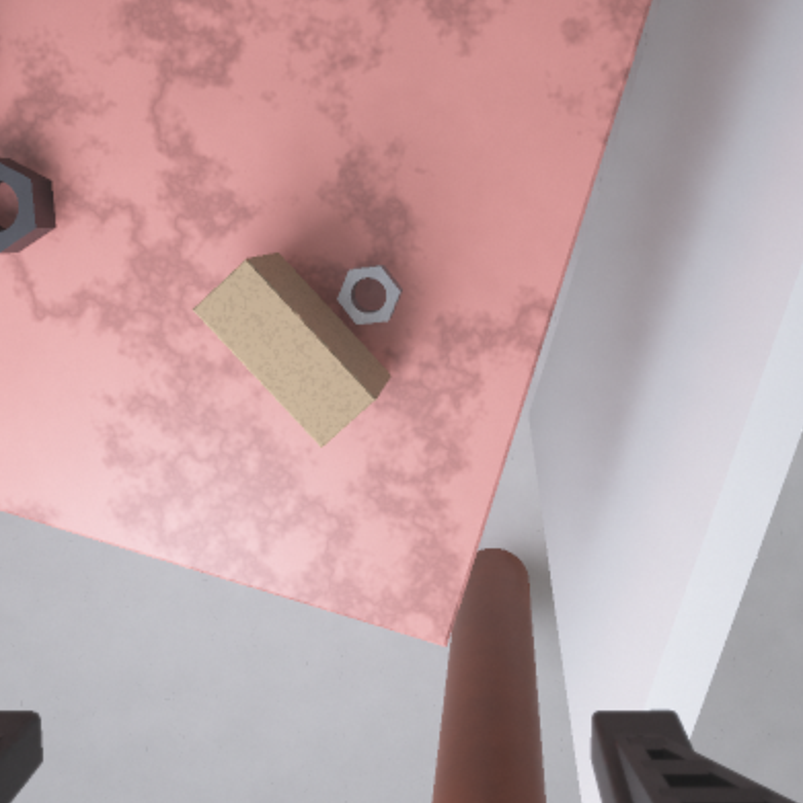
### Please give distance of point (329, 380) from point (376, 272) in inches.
around 2.5 inches

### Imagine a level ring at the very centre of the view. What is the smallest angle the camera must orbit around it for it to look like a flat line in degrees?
around 77 degrees

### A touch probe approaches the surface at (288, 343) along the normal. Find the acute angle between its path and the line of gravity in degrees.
around 0 degrees

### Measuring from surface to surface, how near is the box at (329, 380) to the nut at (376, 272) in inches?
around 0.3 inches

